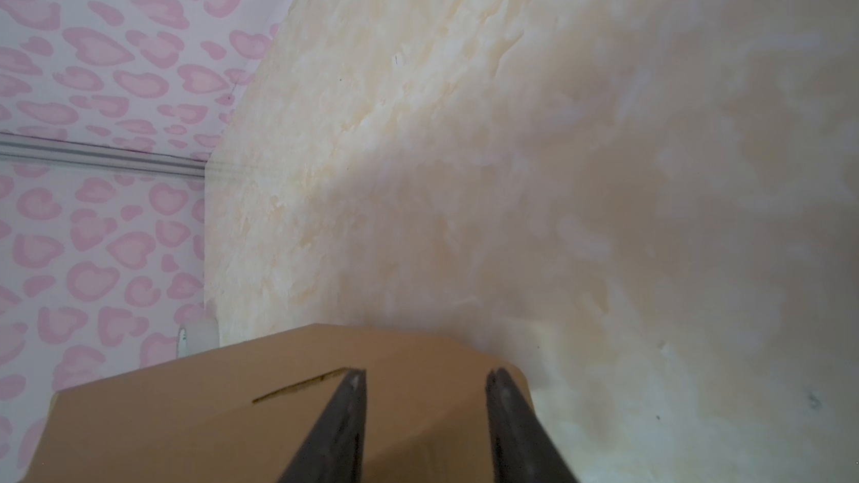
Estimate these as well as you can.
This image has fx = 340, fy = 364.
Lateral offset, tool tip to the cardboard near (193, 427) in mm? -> left 94 mm
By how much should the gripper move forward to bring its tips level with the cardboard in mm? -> 25 mm
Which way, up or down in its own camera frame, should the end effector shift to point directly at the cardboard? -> down
